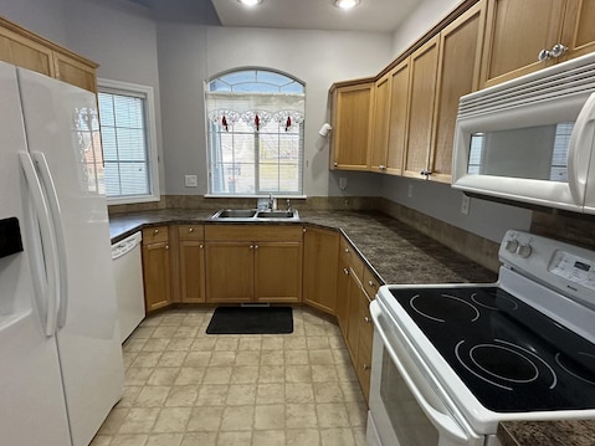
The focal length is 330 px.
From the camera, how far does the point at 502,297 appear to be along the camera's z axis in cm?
140

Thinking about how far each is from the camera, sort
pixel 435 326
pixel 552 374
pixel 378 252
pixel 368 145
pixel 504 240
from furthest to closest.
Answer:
pixel 368 145 → pixel 378 252 → pixel 504 240 → pixel 435 326 → pixel 552 374

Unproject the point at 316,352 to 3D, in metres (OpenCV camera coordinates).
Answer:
(0.15, 1.01, 2.57)

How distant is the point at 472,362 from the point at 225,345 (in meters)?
2.07

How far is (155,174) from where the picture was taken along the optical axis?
3.45 meters

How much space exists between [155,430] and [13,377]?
89 cm

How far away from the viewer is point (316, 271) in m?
3.04

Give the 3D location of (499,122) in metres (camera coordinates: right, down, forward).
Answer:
(0.70, -0.35, 1.12)

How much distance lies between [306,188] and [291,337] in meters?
1.62

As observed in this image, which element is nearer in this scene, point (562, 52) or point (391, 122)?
point (562, 52)

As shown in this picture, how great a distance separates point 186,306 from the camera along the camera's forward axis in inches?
128

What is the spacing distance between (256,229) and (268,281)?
1.73ft

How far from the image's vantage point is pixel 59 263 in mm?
1330

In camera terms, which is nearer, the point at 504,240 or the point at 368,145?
the point at 504,240

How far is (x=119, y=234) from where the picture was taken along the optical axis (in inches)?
94.3

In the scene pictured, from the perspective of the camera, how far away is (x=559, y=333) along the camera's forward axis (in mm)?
1117

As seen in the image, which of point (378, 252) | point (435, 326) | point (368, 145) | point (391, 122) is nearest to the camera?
point (435, 326)

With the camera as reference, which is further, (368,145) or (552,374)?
(368,145)

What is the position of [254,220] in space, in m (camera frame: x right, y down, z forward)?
(-0.40, -0.02, 3.01)

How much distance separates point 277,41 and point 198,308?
2.85 meters

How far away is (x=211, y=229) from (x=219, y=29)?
2.05 m

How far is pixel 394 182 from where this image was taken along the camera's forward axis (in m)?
3.28

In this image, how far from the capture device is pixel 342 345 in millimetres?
2665
